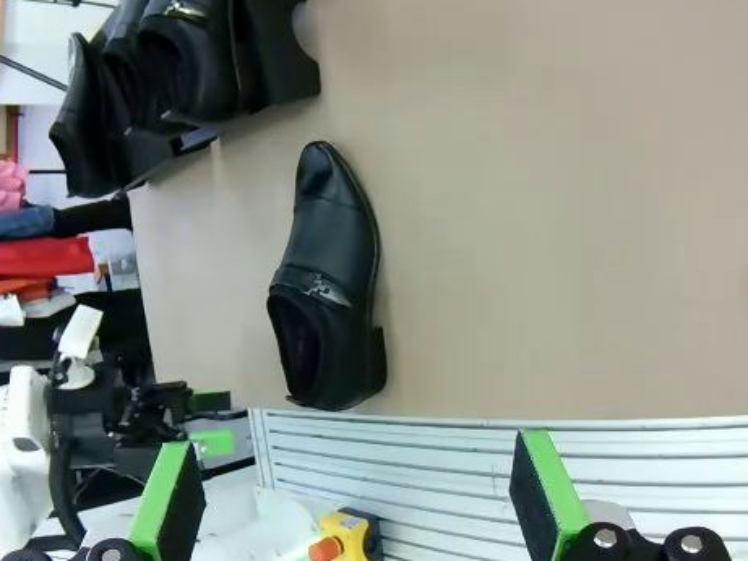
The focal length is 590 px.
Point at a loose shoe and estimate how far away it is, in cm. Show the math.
Location: (328, 286)
Edges: (316, 141), (331, 410)
Apparent span = √((331 − 316)² + (410 − 141)²) = 269 px
Real span ≈ 27.1 cm
Distance from the camera = focal length × real span ÷ apparent span = 590 × 27.1 ÷ 269 = 59.4 cm
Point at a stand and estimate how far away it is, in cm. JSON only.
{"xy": [288, 28], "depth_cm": 60.7}
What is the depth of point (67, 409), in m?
0.479
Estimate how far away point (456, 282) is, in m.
0.526
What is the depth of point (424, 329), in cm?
55.9
